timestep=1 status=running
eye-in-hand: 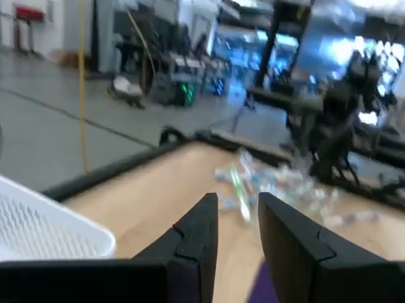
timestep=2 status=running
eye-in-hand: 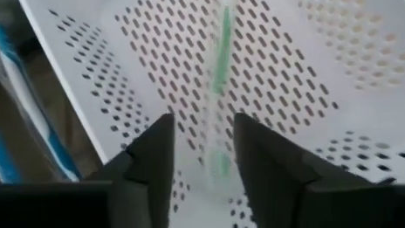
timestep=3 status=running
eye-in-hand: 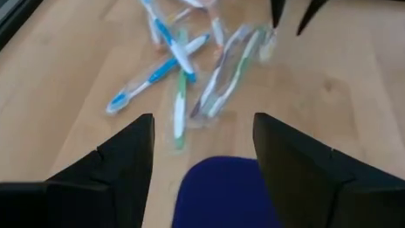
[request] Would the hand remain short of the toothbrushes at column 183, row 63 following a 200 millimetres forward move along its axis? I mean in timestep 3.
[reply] yes
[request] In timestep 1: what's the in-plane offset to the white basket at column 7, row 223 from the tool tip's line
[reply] left by 230 millimetres, then down by 114 millimetres
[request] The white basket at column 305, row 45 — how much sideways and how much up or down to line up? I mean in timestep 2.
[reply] right by 80 millimetres, then up by 7 millimetres
